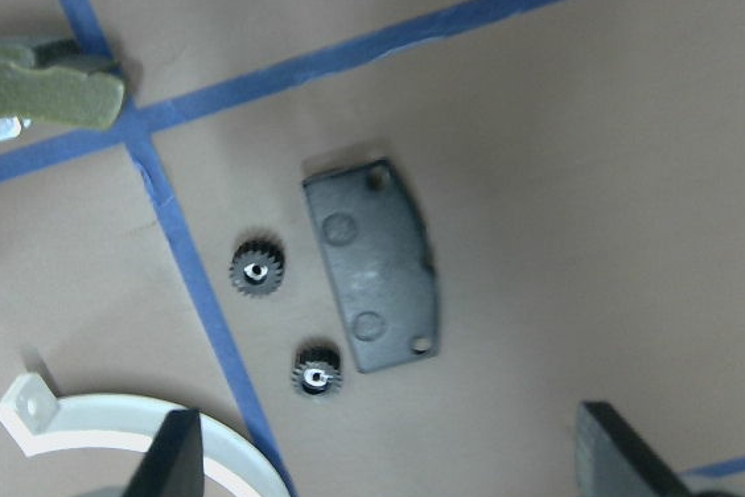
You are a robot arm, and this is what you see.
Compute the x-y correction (end-effector frame, no approach) needed to point the gripper at the small black toothed bearing gear at 258,266. In meters, please. Format: JSON Count right and down as positive. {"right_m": -0.045, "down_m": -0.021}
remaining gripper advance to the small black toothed bearing gear at 258,266 (meters)? Format: JSON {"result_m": 0.089}
